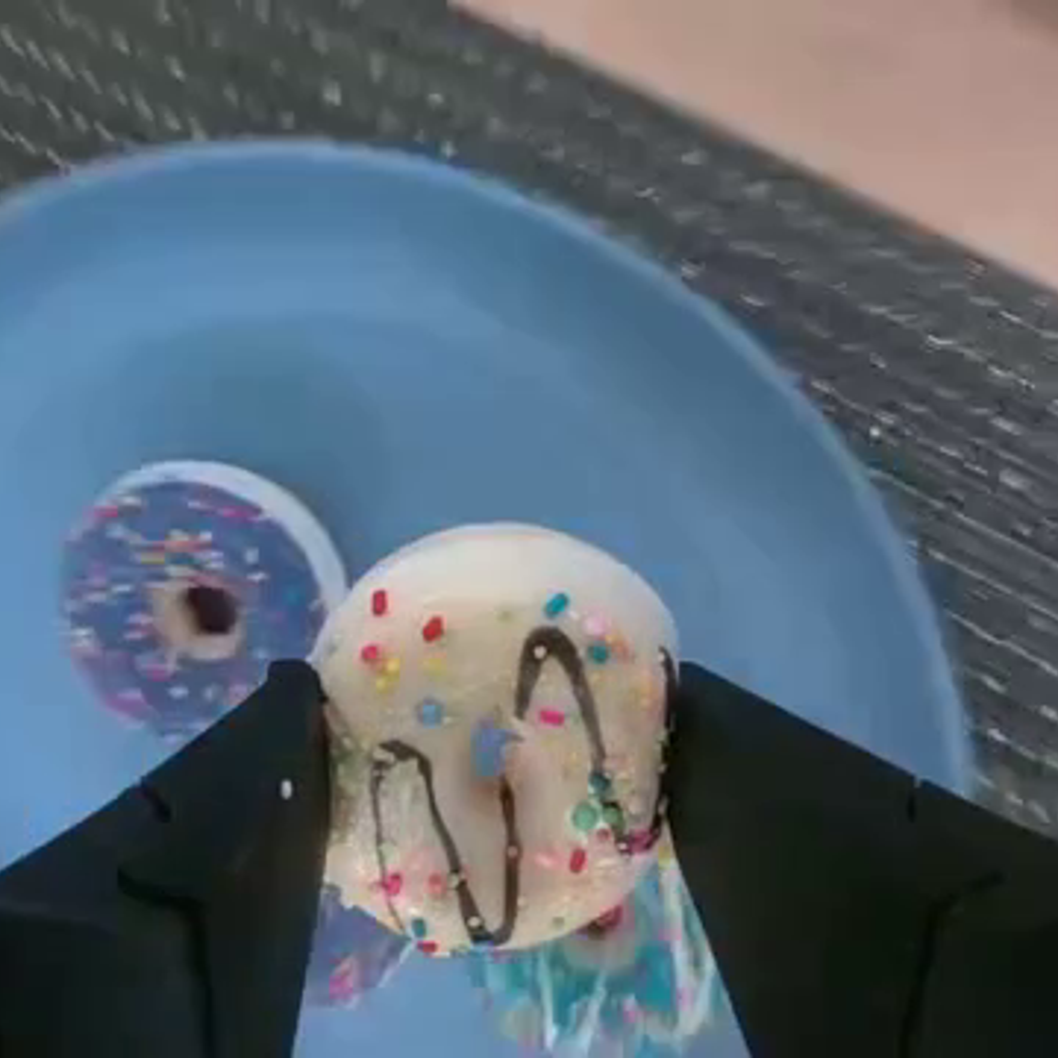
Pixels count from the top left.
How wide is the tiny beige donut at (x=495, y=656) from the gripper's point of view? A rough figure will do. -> I'd say 0.03 m.
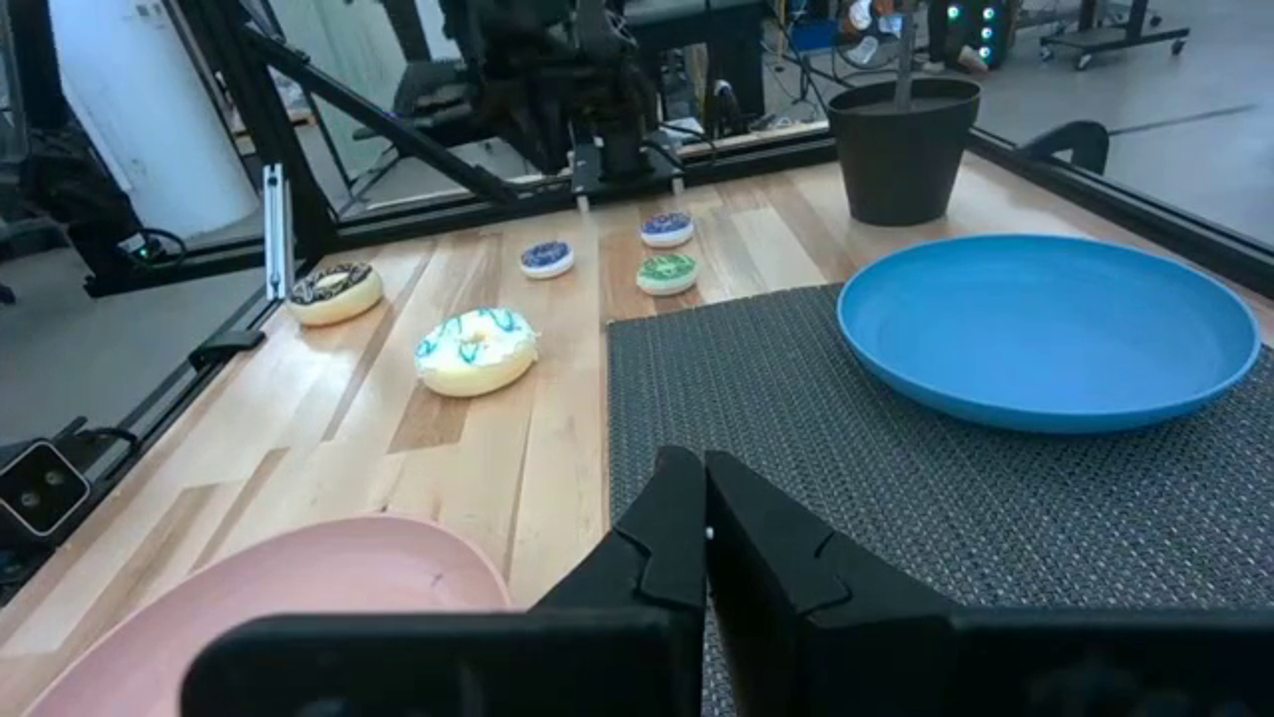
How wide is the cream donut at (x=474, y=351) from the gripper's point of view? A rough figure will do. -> I'd say 0.08 m.
